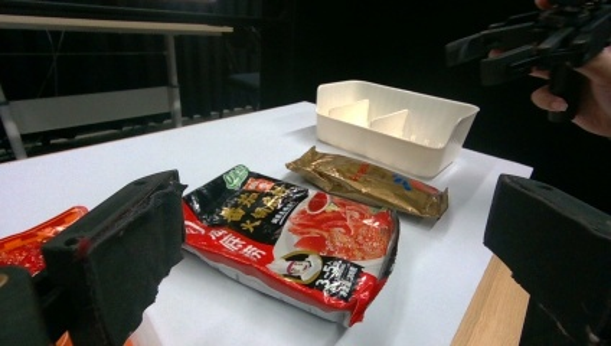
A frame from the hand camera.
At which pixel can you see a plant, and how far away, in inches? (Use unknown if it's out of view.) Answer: unknown
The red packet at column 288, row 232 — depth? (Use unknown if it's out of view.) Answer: 10.9 inches
